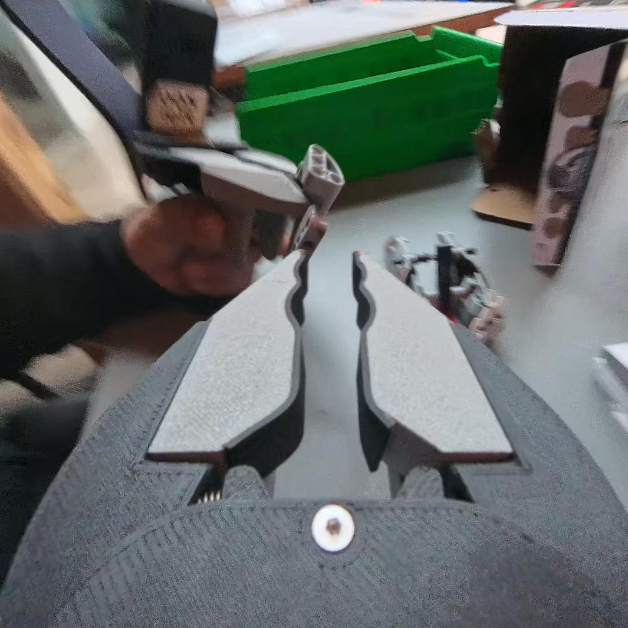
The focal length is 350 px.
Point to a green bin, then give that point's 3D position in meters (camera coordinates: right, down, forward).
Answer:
[366,106], at (0.054, -0.211, 0.335)

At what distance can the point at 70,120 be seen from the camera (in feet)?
12.281

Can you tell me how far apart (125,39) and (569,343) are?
613.2 cm

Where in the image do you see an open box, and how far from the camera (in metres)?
(564, 124), 0.187 metres

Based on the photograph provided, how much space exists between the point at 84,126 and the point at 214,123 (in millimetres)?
4314

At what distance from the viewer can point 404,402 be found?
74mm

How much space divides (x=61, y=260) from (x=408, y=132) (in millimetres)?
348

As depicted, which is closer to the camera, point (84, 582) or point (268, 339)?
point (84, 582)

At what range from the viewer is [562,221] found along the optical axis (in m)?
0.226

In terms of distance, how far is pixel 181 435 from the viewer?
0.069m

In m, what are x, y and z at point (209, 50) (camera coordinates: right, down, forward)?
(-0.068, -0.175, 0.222)

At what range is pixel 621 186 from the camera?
298mm

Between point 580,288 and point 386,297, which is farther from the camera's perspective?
point 580,288

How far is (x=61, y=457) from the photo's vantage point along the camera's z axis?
32.3 centimetres

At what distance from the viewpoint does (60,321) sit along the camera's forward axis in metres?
0.298

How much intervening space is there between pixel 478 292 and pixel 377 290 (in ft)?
0.424

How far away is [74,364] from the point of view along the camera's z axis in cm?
129.6

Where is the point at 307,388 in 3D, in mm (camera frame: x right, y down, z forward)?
(-3, 45, 222)

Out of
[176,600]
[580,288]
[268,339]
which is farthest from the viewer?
[580,288]
